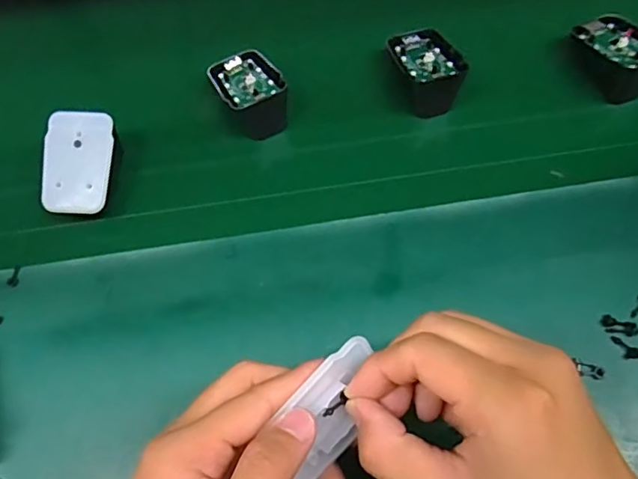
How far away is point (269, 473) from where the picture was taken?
20.0 cm

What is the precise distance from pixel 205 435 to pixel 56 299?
7.38 inches

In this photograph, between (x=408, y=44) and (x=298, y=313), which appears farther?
(x=408, y=44)

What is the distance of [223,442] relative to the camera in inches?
8.39

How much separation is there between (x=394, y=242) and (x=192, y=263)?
5.28 inches

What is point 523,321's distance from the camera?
13.14 inches

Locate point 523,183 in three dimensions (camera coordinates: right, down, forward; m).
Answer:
(0.144, -0.039, 0.379)

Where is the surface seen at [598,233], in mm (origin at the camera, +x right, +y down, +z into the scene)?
(185, -4, 355)

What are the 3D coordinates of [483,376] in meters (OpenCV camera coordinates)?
(0.059, 0.049, 0.192)

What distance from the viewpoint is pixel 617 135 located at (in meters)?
0.399

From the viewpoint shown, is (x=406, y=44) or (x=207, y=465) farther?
(x=406, y=44)

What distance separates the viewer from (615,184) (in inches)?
14.55

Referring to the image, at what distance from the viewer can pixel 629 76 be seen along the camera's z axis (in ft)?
1.260

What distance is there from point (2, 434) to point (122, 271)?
115mm

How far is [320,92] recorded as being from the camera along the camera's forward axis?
435mm

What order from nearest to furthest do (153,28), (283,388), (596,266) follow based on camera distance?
(283,388), (596,266), (153,28)

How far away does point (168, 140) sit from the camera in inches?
16.27

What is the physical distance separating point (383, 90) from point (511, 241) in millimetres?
161

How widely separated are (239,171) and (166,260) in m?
0.087

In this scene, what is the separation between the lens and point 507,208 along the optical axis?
14.13 inches

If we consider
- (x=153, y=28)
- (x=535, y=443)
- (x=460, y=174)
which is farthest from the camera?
(x=153, y=28)

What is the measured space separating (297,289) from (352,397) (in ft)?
0.376

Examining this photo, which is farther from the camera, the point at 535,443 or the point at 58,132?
the point at 58,132
